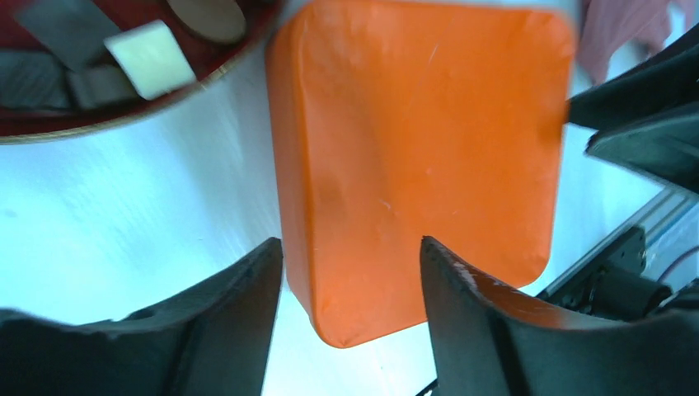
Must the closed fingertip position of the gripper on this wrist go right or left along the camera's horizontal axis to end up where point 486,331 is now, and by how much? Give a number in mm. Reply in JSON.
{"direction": "right", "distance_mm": 30}

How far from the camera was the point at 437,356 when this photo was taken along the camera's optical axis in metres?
0.119

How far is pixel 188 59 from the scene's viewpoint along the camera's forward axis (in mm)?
176

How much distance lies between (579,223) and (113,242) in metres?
0.427

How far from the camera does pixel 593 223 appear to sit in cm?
40.3

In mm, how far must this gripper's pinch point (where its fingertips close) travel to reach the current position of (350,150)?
50

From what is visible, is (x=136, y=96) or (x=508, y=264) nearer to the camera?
(x=136, y=96)

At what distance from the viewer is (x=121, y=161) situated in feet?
0.601

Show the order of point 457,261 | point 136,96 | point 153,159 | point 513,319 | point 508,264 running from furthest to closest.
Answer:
1. point 508,264
2. point 153,159
3. point 136,96
4. point 457,261
5. point 513,319

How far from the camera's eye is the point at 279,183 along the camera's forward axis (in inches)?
8.37

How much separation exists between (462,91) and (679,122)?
11.9cm

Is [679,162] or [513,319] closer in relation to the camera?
[513,319]

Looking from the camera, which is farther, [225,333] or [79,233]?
[79,233]

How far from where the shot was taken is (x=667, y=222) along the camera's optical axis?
478 millimetres

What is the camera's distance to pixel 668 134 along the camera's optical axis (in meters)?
0.197

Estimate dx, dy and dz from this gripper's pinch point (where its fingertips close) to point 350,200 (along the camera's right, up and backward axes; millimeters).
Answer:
(0, 18, -32)

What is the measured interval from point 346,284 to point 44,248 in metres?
0.152

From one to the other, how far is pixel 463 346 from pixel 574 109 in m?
0.215

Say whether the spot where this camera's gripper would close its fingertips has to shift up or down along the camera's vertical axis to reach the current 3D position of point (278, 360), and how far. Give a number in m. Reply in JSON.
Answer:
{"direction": "down", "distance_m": 0.095}

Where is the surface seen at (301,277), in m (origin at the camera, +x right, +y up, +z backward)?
(-0.030, -0.043, -0.197)

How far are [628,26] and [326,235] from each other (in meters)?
0.348

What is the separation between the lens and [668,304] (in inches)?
13.31

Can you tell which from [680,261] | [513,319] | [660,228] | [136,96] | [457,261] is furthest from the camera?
[680,261]

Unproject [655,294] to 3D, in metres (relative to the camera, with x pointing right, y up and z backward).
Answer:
(0.308, -0.098, -0.361)

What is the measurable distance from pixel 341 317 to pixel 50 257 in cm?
15.1

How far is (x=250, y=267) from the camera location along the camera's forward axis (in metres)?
0.106

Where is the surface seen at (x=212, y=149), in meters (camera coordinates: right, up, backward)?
(-0.081, 0.028, -0.202)
